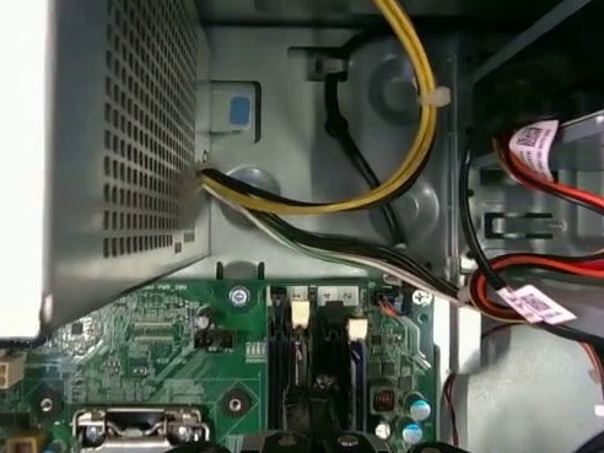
Query: The perforated grey power supply seen at 120,98 and the pale slot latches seen at 301,314: which is further from the camera? Tell me briefly.
Result: The pale slot latches.
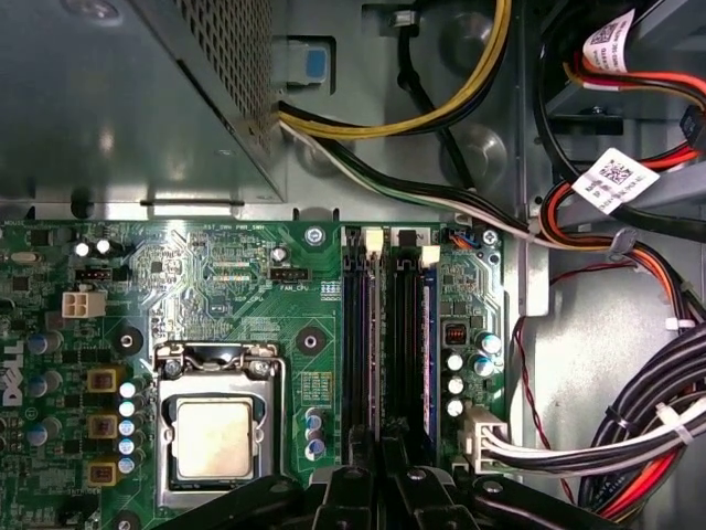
Query: The processor socket seen at 215,436 and the power supply seen at 111,99: which is further from the camera? Tell me briefly.
Result: The processor socket.
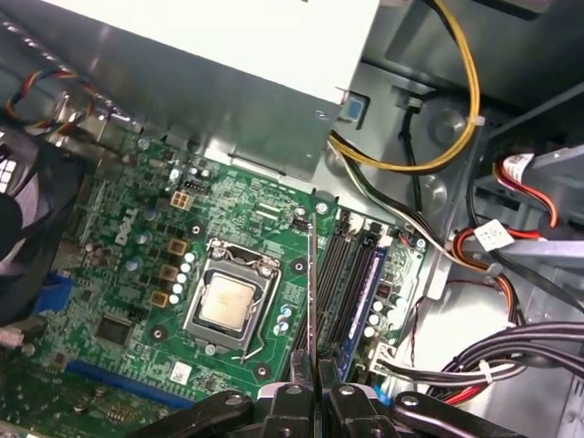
Query: Point 237,121 and the blue strip seen at 367,293: which is further from the camera? Tell me briefly.
Result: The blue strip seen at 367,293.
